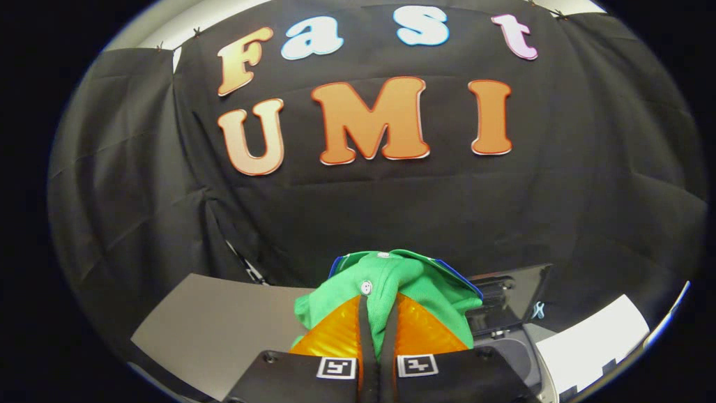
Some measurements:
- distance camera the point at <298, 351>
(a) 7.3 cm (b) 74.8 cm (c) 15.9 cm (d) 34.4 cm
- a
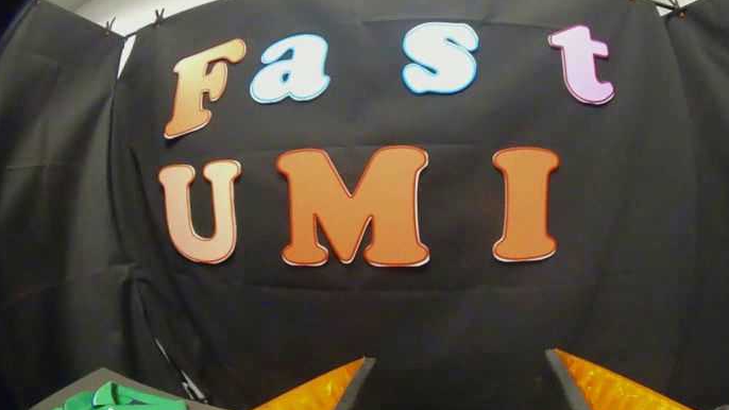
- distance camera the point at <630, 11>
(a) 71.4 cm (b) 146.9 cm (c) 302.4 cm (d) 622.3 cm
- a
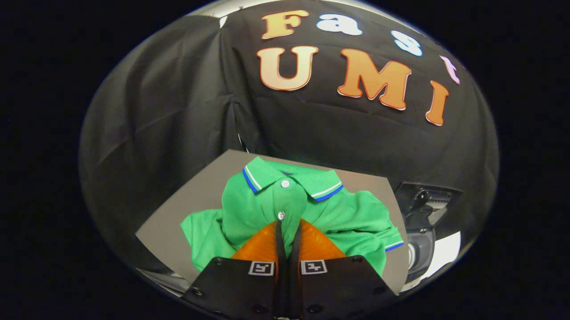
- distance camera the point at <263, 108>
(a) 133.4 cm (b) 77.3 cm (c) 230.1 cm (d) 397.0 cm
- b
